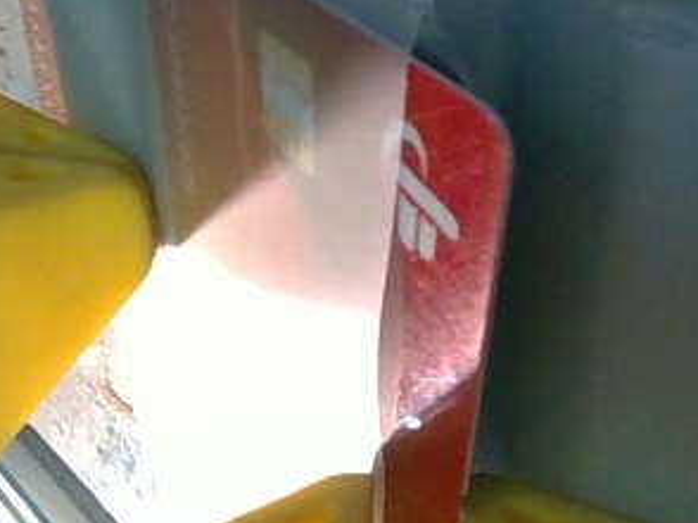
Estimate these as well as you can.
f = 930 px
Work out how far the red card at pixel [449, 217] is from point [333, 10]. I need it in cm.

2.3

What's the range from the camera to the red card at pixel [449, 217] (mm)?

67

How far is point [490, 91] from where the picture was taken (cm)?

7.3

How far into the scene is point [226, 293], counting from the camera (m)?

0.125

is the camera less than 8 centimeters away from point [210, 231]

No

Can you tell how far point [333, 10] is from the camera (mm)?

79

